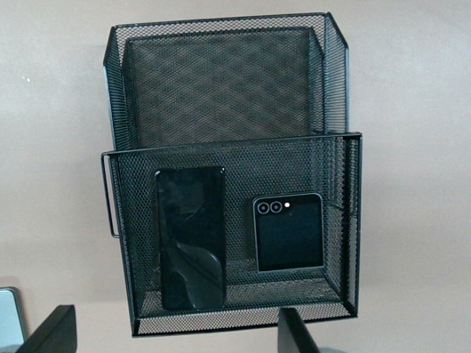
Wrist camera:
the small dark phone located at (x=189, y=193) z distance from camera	35 centimetres
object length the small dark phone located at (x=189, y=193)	15 centimetres
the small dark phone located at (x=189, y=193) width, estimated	7 centimetres
